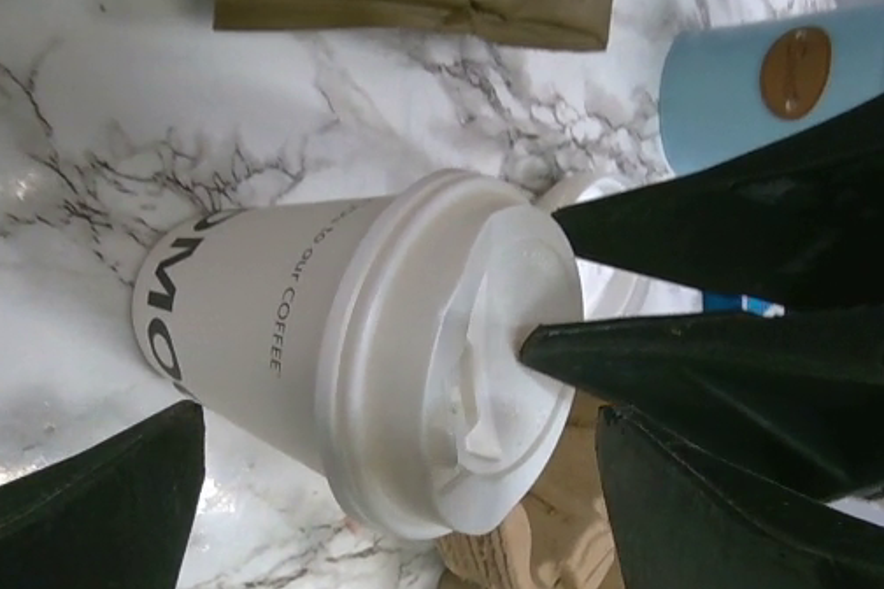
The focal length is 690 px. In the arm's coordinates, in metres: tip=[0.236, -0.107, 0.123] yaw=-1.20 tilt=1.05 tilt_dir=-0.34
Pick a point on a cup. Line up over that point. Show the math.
Cup: at (267, 323)
Where the gripper would land: (399, 417)
Gap right in the image ≈ -0.013 m
Gap up in the image ≈ 0.019 m
Image right, in the arm's axes = (cos(yaw), sin(yaw)) = (cos(-1.20), sin(-1.20)) = (0.362, -0.932)
Image up, in the arm's axes = (-sin(yaw), cos(yaw)) = (0.932, 0.362)
Move = gap right × image right + gap up × image up = -0.013 × (0.362, -0.932) + 0.019 × (0.932, 0.362) = (0.013, 0.019) m
New position = tip + move = (0.236, -0.107) + (0.013, 0.019) = (0.249, -0.088) m
Length of the move = √(0.013² + 0.019²) = 0.023 m
Lined up already (within 0.02 m)? 0.023 ≥ 0.02, so no
